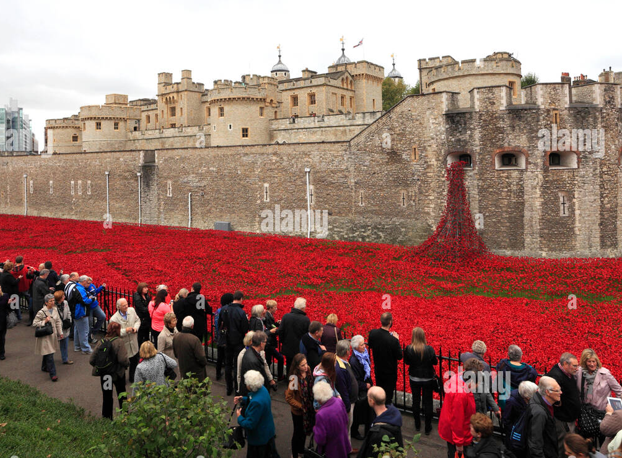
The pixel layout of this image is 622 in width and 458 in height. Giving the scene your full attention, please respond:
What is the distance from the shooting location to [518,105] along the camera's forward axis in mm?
24928

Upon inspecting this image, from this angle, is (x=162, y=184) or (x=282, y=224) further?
(x=162, y=184)

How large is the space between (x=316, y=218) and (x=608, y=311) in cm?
1826

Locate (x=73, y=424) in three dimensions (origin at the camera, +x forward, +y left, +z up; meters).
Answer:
(7.81, 3.66, -3.00)

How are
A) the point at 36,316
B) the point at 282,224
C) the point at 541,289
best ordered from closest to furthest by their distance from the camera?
the point at 36,316 < the point at 541,289 < the point at 282,224

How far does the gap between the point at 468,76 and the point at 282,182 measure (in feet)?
43.1

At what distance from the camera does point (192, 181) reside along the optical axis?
123ft

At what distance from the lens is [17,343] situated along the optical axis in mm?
12229

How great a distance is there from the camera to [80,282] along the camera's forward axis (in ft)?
39.1

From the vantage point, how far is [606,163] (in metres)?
24.5

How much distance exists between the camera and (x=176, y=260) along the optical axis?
24.3m

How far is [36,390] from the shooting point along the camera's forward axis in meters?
9.33

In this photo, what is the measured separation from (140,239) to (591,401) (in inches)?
1114

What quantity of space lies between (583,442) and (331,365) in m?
3.15

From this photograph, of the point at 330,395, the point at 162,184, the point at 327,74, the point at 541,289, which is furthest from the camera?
the point at 327,74

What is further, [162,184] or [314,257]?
[162,184]

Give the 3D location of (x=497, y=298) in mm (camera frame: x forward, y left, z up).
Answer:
(17283, -6119, -2293)

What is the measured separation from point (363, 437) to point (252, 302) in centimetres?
886

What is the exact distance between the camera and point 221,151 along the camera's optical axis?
1414 inches

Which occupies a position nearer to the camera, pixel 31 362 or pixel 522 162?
pixel 31 362

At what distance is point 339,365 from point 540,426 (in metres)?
2.65

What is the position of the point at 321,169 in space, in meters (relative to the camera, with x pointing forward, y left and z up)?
(31.13, -0.59, 3.52)

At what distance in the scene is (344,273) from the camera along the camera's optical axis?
21.1 metres
